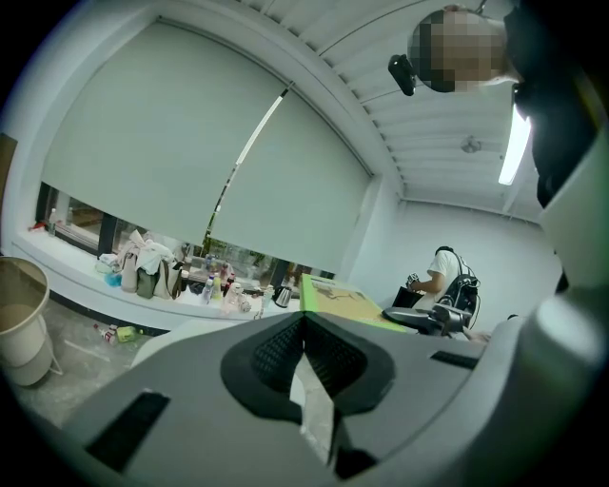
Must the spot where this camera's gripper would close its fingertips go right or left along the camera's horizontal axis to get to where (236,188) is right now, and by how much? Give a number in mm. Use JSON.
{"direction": "left", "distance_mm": 559}

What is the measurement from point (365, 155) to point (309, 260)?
5.877 ft

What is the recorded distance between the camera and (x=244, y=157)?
1.055 m

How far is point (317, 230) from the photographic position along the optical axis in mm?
1707

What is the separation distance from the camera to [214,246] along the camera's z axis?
1.437m

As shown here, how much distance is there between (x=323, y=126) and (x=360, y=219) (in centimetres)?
142.8

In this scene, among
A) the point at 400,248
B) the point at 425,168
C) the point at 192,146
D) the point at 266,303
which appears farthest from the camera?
the point at 400,248

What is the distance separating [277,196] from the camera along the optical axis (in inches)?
51.79

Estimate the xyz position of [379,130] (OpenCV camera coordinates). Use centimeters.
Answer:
(109.9, -162.5, 162.4)

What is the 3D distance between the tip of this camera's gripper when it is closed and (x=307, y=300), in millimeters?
151

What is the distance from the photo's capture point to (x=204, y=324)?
2.234 feet

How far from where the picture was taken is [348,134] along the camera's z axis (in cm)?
163.8

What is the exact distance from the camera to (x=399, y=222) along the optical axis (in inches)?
105.14

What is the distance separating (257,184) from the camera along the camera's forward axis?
1.177 m

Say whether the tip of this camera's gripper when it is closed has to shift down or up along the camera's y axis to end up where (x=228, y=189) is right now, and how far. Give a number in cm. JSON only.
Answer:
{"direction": "up", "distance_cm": 48.3}

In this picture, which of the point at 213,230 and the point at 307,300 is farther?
the point at 213,230

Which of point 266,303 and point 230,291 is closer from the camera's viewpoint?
point 230,291

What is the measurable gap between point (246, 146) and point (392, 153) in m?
2.235

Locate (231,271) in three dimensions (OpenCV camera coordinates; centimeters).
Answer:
(-84.4, 34.2, 157.6)

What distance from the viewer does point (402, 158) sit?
6.288 feet

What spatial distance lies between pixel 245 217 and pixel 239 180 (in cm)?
31.8

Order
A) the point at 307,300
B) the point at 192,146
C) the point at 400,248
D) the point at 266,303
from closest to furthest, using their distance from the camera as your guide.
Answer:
the point at 307,300 → the point at 192,146 → the point at 266,303 → the point at 400,248

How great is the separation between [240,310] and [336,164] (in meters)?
1.942

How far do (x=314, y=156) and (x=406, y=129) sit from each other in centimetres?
138.8

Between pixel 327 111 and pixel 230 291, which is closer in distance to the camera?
pixel 230 291

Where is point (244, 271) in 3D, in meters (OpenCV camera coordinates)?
(-0.742, 0.363, 1.708)

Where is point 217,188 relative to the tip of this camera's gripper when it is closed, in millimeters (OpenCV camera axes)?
(-683, -478, 884)
